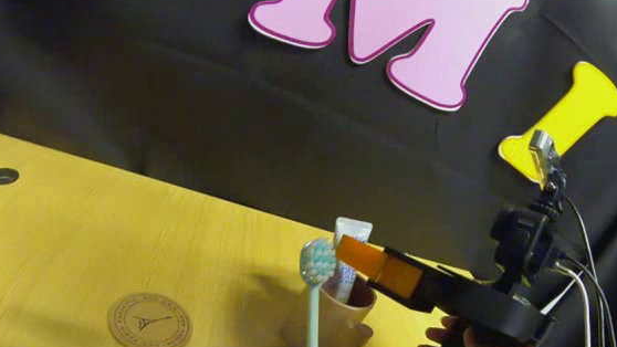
Input: What's the z-distance of the spot at pixel (309, 127) from the camera? A rough figure will do. Tell me briefly.
Output: Measured from the camera, the spot at pixel (309, 127) is 54 centimetres away.
Input: What's the z-distance of the spot at pixel (584, 160) from the camera? A rough figure will do. Tell me briefly.
Output: Measured from the camera, the spot at pixel (584, 160) is 60 centimetres away.
Input: What's the z-distance of the coaster @ (148, 323) from the camera? A rough figure will do. Tell me briefly.
Output: Measured from the camera, the coaster @ (148, 323) is 31 centimetres away.
